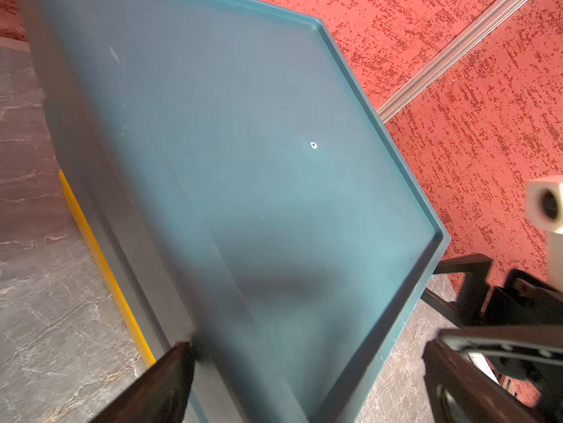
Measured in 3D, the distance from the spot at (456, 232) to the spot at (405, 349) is 37 cm.
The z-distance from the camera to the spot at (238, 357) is 8 cm.
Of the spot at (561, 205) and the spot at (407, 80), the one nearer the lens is the spot at (561, 205).
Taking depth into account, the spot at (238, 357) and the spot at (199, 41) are 14 cm apart.
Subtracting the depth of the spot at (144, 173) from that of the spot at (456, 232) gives 54 cm.
